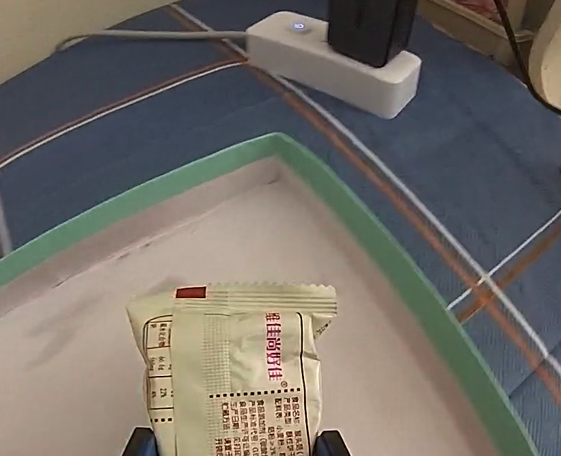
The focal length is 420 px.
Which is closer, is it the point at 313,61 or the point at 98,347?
the point at 98,347

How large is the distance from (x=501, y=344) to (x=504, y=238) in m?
0.060

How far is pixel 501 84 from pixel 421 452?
0.284m

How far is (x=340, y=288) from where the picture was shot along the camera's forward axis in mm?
176

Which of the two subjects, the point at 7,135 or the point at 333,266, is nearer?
the point at 333,266

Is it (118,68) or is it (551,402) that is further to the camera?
(118,68)

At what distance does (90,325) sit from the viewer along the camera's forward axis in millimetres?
167

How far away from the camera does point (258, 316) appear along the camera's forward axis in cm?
12.0

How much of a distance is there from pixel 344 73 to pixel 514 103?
0.451 ft

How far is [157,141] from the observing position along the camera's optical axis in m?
0.238

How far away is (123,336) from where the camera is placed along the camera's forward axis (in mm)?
164

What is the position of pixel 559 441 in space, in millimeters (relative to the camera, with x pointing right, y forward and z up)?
(124, 134, -80)

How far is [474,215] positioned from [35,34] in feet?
1.282

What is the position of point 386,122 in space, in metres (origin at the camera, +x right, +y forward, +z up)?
(0.065, 0.250, 0.067)

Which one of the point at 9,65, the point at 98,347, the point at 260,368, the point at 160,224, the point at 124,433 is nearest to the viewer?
the point at 260,368

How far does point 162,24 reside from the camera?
0.350 meters

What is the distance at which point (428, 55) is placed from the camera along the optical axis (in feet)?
1.019

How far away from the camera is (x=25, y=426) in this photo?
13.8 cm

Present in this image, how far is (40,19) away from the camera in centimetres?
31.8

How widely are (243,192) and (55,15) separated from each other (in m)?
0.295

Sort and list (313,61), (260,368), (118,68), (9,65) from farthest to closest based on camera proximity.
1. (9,65)
2. (118,68)
3. (313,61)
4. (260,368)

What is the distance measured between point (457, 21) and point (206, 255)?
378mm

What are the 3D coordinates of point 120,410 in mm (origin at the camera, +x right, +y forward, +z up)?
(-62, 144, -70)
